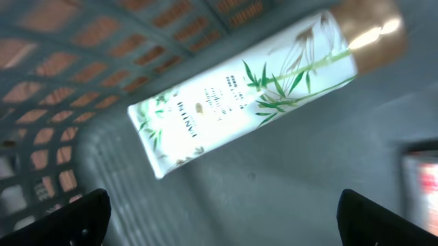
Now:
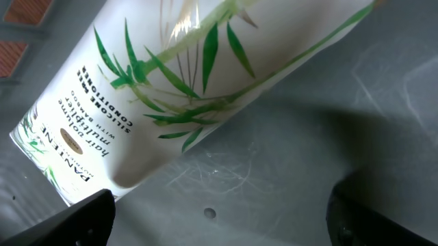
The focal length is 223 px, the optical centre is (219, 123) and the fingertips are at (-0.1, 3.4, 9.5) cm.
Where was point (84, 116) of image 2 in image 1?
[221, 97]
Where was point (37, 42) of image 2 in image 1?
[184, 57]
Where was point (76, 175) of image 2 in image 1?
[188, 132]
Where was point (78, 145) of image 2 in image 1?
[204, 113]
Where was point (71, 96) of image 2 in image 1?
[216, 87]
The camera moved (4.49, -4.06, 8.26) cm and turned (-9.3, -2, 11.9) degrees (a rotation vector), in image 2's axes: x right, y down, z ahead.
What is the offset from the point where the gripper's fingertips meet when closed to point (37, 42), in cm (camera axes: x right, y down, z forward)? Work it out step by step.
In image 1: (184, 57)
Lens distortion: small
Without the rotation = (184, 57) rotated by (9.3, 2, -11.9) degrees = (173, 25)
Parallax in x = 173 − 37 = 136 px
Pixels from centre = 173 − 219 = -46 px
Depth = (focal length × move right − pixels from centre × move ahead) ÷ parallax = (223 × 4.49 − (-46) × 8.26) ÷ 136 = (1001.27 − (-379.96)) ÷ 136 = 1381.23 ÷ 136 = 10.2 cm
Right of the camera ≈ -8.5 cm
Down from the camera ≈ -3.8 cm
Offset = (right, down, depth) − fingertips = (-8.5, -3.8, 10.2) − (-0.1, 3.4, 9.5) = (-8.4, -7.2, 0.7) cm
Is that point where the fingertips would close? no
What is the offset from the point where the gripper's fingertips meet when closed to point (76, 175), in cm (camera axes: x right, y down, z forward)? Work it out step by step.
In image 1: (188, 132)
Lens distortion: small
Without the rotation = (188, 132) rotated by (9.3, 2, -11.9) degrees = (195, 101)
Parallax in x = 195 − 76 = 119 px
Pixels from centre = 195 − 219 = -24 px
Depth = (focal length × move right − pixels from centre × move ahead) ÷ parallax = (223 × 4.49 − (-24) × 8.26) ÷ 119 = (1001.27 − (-198.24)) ÷ 119 = 1199.51 ÷ 119 = 10.1 cm
Right of the camera = (x − centre x) × depth ÷ focal length = (76 − 219) × 10.1 ÷ 223 = -6.5 cm
Down from the camera = (y − centre y) × depth ÷ focal length = (175 − 123) × 10.1 ÷ 223 = 2.4 cm
Offset = (right, down, depth) − fingertips = (-6.5, 2.4, 10.1) − (-0.1, 3.4, 9.5) = (-6.4, -1.0, 0.6) cm
Is that point where the fingertips would close? no
